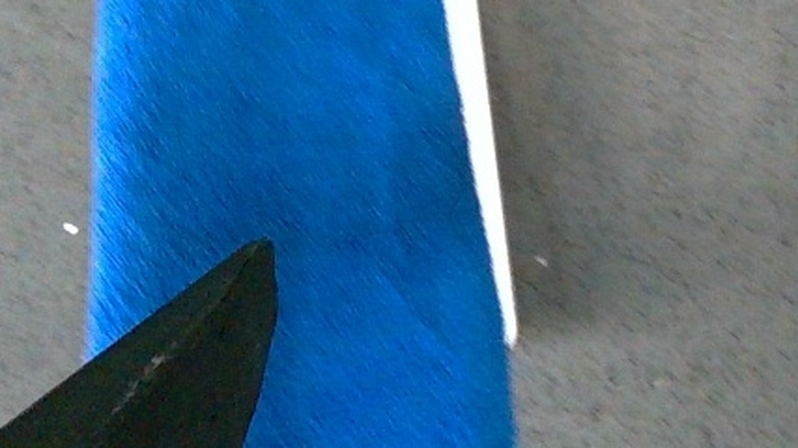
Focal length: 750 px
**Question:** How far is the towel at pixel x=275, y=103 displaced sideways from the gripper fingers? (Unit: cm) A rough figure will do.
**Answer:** That's 6 cm left.

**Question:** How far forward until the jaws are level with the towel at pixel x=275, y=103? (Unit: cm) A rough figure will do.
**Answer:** 8 cm more.

